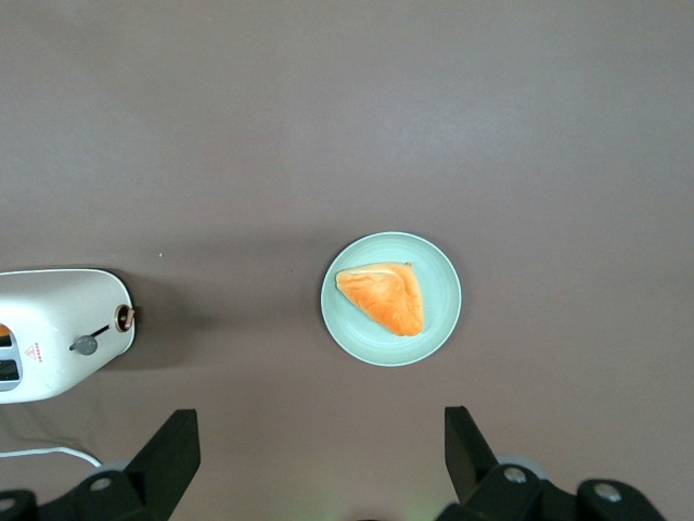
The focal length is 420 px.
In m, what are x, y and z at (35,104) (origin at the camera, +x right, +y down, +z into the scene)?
(-0.442, -0.219, 0.578)

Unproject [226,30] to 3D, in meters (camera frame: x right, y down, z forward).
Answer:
(-0.169, -0.310, 0.557)

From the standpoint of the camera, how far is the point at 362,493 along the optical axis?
681mm

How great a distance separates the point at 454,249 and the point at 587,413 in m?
0.340

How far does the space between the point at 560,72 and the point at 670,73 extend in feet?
0.486

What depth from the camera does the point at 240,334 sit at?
634mm

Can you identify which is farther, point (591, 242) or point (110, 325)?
point (591, 242)

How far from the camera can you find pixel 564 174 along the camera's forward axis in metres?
0.584

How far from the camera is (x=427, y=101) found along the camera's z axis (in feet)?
1.868

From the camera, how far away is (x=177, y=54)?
1.849ft

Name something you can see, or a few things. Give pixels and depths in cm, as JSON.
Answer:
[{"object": "toaster", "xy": [59, 331], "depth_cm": 47.5}, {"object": "button", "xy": [84, 344], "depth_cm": 48.5}]

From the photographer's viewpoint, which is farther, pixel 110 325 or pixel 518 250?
pixel 518 250

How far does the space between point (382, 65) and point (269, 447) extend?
0.599m

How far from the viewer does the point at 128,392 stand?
65.4 cm

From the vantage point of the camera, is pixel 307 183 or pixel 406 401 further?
pixel 406 401

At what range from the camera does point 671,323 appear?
622mm

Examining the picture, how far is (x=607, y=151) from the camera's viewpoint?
1.895ft

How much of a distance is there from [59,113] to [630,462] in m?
1.013
